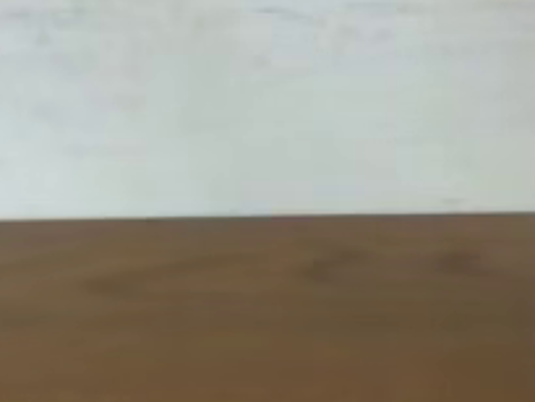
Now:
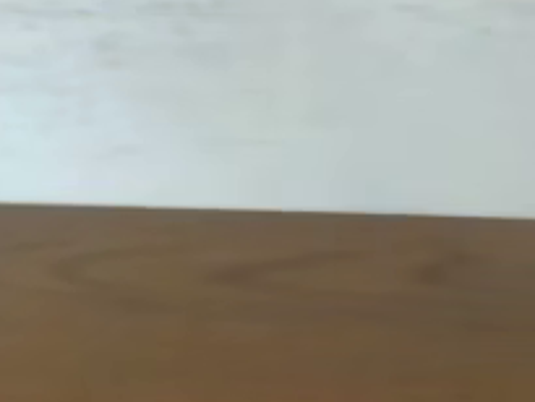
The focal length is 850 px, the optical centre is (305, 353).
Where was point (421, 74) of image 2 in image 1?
[288, 75]
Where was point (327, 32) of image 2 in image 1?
[192, 36]
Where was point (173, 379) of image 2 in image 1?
[47, 395]
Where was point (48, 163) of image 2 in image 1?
out of view
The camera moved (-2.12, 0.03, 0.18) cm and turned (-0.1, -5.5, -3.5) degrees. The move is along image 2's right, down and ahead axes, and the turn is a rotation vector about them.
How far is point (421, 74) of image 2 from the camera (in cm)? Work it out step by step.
Same point in image 1: (288, 75)
Lens distortion: small
Corrected for the turn = (288, 75) rotated by (0.1, 5.5, 3.5) degrees = (387, 74)
Parallax in x = 387 - 421 = -34 px
Pixels from centre = 387 - 305 = 82 px
Depth = (focal length * move right - pixels from centre * move ahead) / parallax = (850 * (-2.12) - 82 * 0.18) / (-34) = (-1802 - 14.76) / (-34) = -1816.76 / (-34) = 53.4 cm
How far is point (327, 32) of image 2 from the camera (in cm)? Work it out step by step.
Same point in image 1: (192, 36)
Lens distortion: small
Corrected for the turn = (192, 36) rotated by (0.1, 5.5, 3.5) degrees = (294, 33)
Parallax in x = 294 - 327 = -33 px
Pixels from centre = 294 - 305 = -11 px
Depth = (focal length * move right - pixels from centre * move ahead) / parallax = (850 * (-2.12) - (-11) * 0.18) / (-33) = (-1802 - (-1.98)) / (-33) = -1800.02 / (-33) = 54.5 cm
